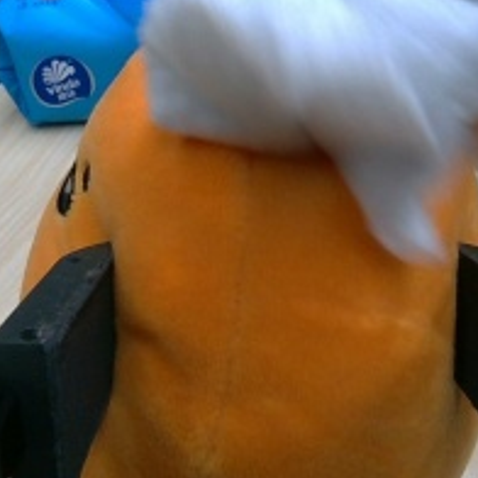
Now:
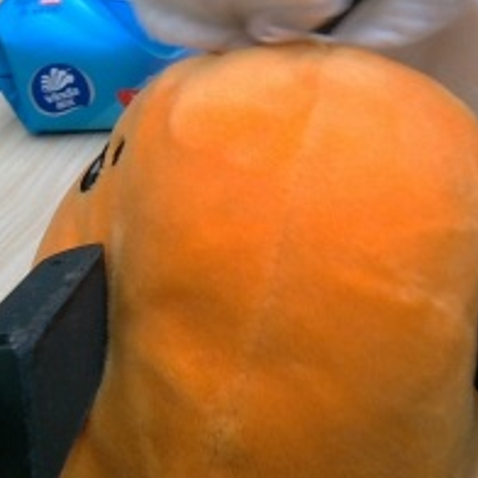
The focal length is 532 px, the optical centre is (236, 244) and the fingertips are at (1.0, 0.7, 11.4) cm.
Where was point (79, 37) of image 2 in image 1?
[79, 29]
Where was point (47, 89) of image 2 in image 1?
[49, 81]
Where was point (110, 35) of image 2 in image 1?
[110, 26]
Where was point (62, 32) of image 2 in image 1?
[62, 25]
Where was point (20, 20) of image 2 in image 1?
[20, 13]
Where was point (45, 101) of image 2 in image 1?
[46, 93]
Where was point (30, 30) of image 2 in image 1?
[30, 23]
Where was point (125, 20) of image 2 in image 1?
[125, 12]
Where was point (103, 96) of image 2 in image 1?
[103, 87]
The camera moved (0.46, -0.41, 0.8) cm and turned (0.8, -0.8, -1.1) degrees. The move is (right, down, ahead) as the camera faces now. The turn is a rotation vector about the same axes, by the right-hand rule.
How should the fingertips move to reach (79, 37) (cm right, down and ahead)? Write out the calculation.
Same point in image 1: (79, 29)
Lens distortion: small
With the camera's turn undone = (79, 29) rotated by (-0.8, 0.8, 1.1) degrees = (92, 36)
Disparity in x = 92 - 79 = 13 px
Pixels from centre = 92 - 236 = -144 px
Depth = (focal length × move right - pixels from centre × move ahead) / disparity = (532 × 0.46 - (-144) × 0.8) / 13 = (244.72 - (-115.2)) / 13 = 359.92 / 13 = 27.7 cm
Right of the camera ≈ -8.3 cm
Down from the camera ≈ -10.9 cm
Offset = (right, down, depth) - fingertips = (-8.3, -10.9, 27.7) - (1.0, 0.7, 11.4) = (-9.3, -11.6, 16.3) cm
Between the fingers? no
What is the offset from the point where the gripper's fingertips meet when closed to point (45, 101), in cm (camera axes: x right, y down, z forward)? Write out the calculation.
Same point in image 1: (46, 93)
Lens distortion: small
With the camera's turn undone = (46, 93) rotated by (-0.8, 0.8, 1.1) degrees = (58, 98)
Disparity in x = 58 - 45 = 13 px
Pixels from centre = 58 - 236 = -178 px
Depth = (focal length × move right - pixels from centre × move ahead) / disparity = (532 × 0.46 - (-178) × 0.8) / 13 = (244.72 - (-142.4)) / 13 = 387.12 / 13 = 29.8 cm
Right of the camera = (x - centre x) × depth / focal length = (45 - 236) × 29.8 / 532 = -10.7 cm
Down from the camera = (y - centre y) × depth / focal length = (101 - 244) × 29.8 / 532 = -8.0 cm
Offset = (right, down, depth) - fingertips = (-10.7, -8.0, 29.8) - (1.0, 0.7, 11.4) = (-11.7, -8.7, 18.4) cm
Between the fingers? no
